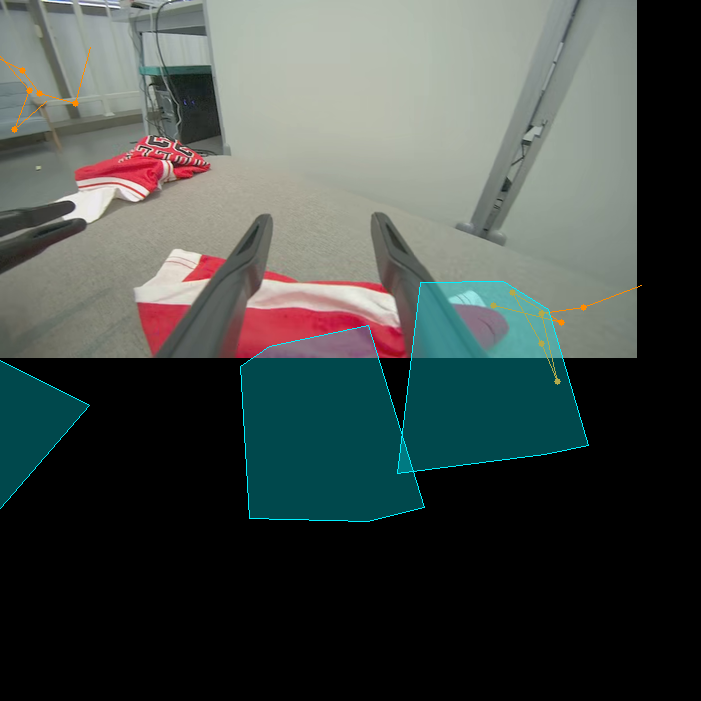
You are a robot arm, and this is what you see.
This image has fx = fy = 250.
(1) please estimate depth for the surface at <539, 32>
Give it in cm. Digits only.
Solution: 39.7
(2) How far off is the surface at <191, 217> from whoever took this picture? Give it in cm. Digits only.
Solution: 34.2
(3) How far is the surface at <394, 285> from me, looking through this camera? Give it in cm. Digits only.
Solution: 8.0
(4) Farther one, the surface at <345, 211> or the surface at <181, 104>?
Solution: surface at <181, 104>
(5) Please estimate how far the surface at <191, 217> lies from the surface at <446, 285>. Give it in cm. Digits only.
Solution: 32.5
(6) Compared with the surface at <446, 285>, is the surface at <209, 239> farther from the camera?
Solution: Yes
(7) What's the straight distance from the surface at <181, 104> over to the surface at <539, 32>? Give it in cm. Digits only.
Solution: 152.1
